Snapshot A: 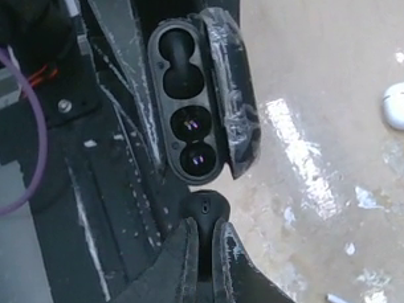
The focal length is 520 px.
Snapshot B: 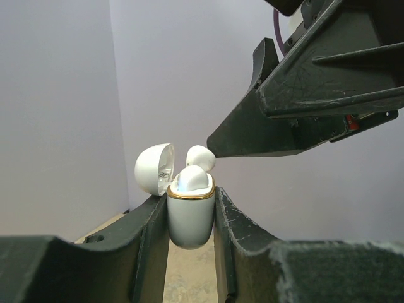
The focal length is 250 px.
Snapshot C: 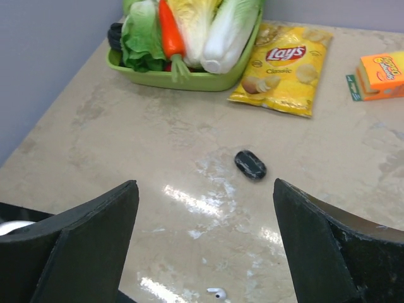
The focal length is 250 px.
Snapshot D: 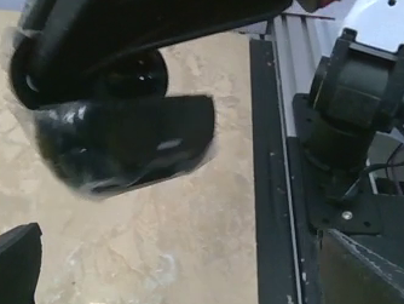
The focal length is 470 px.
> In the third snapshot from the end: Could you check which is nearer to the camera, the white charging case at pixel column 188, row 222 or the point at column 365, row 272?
the point at column 365, row 272
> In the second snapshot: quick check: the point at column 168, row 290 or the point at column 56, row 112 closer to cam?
the point at column 168, row 290
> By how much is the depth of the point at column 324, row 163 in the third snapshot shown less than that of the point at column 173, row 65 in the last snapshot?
0.174 metres
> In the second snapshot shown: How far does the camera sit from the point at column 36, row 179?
around 0.598 metres
